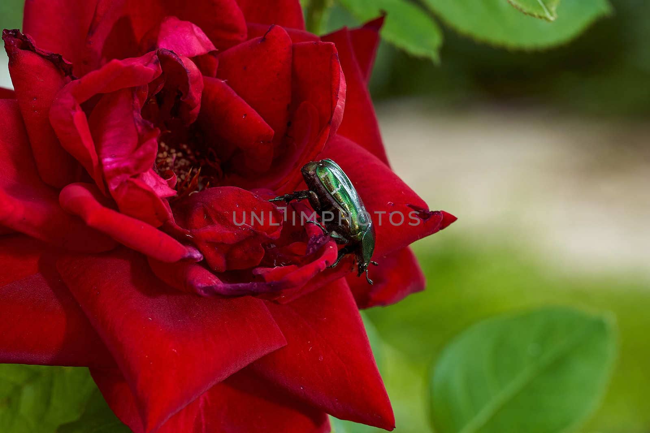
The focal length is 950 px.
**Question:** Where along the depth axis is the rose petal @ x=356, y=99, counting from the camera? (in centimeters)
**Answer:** Maybe 16.2 cm.

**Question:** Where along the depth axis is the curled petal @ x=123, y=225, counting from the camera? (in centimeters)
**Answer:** Maybe 12.1 cm.

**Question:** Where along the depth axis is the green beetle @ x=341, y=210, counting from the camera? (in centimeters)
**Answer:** Maybe 13.7 cm.

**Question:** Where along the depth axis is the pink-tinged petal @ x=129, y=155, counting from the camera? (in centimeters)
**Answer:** Maybe 12.9 cm.

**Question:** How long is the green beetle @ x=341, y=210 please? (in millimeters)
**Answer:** 19 mm or so.

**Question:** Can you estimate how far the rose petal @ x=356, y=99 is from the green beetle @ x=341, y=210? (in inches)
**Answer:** Approximately 1.2 in.

